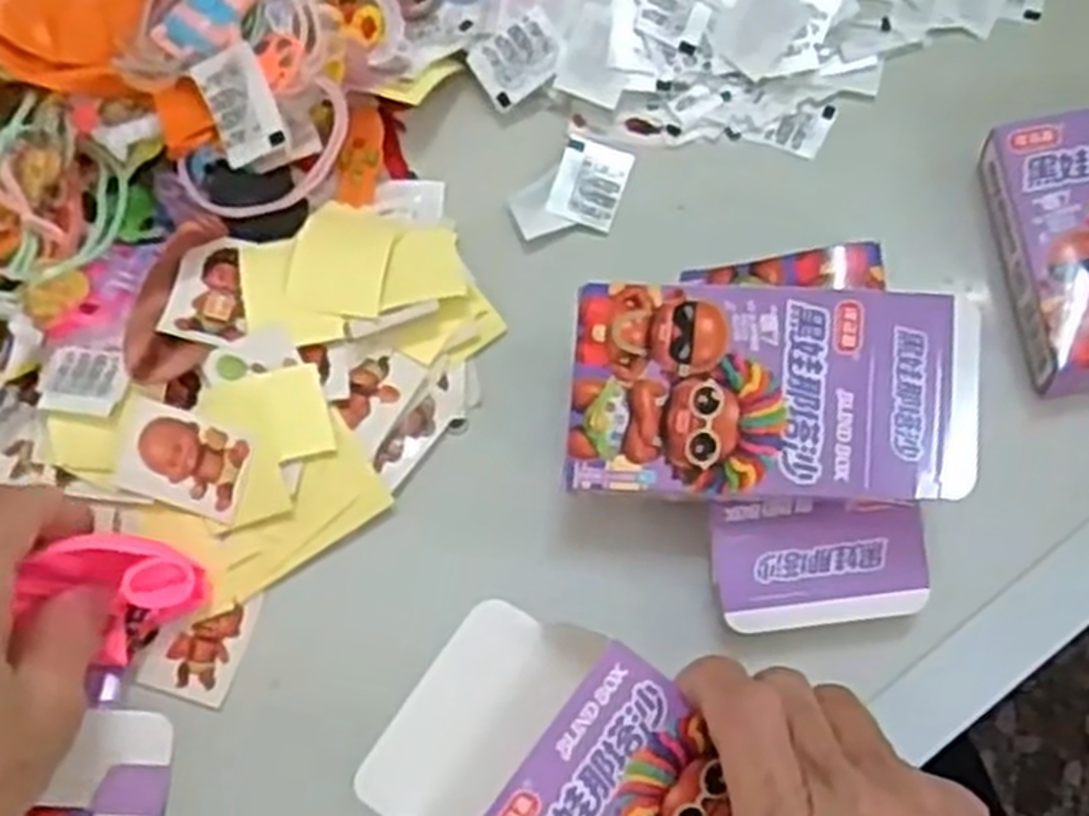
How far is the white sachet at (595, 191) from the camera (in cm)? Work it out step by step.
Edges: (604, 143), (575, 225)
Physical size ≈ 3.1 cm
Size in pixels = √((604 − 575)² + (225 − 143)²) = 87 px
Focal length ≈ 1130 px
Distance = focal length × physical size / size in pixels = 1130 × 3.1 / 87 = 40.3 cm
